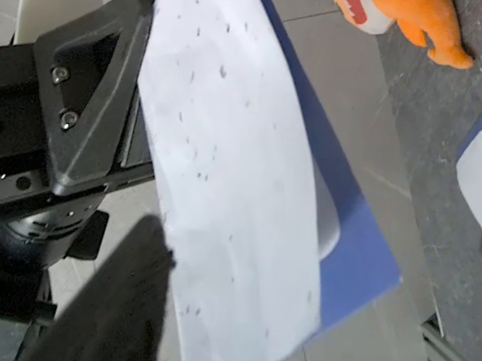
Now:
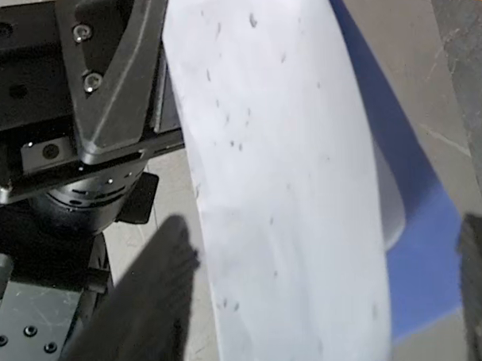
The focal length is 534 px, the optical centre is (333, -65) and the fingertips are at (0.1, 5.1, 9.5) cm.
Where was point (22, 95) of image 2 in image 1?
[0, 130]
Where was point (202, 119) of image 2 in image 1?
[173, 154]
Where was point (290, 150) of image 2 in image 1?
[249, 180]
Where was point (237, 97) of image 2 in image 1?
[205, 136]
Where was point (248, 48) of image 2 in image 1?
[217, 94]
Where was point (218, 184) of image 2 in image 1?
[184, 210]
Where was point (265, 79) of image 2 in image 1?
[231, 121]
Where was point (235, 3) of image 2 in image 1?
[208, 56]
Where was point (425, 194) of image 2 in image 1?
[353, 209]
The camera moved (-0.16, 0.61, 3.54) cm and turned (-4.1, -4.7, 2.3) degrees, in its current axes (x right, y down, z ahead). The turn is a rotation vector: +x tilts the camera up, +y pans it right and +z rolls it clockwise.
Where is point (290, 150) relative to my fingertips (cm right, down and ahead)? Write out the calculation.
Match in image 1: (249, 180)
Lens distortion: small, but non-square pixels can throw off triangulation
Estimated depth ≈ 11.9 cm
Right of the camera ≈ -0.9 cm
Down from the camera ≈ 4.5 cm
From the fingertips = (right, down, depth) - fingertips = (-0.9, 4.5, 11.9) - (0.1, 5.1, 9.5) = (-1.0, -0.6, 2.4) cm
Would the fingertips close on that exact spot? no
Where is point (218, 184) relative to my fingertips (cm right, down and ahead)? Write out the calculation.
Match in image 1: (184, 210)
Lens distortion: small, but non-square pixels can throw off triangulation
Estimated depth ≈ 14.1 cm
Right of the camera ≈ -3.0 cm
Down from the camera ≈ 6.1 cm
From the fingertips = (right, down, depth) - fingertips = (-3.0, 6.1, 14.1) - (0.1, 5.1, 9.5) = (-3.1, 1.0, 4.6) cm
Would the fingertips close on that exact spot? no
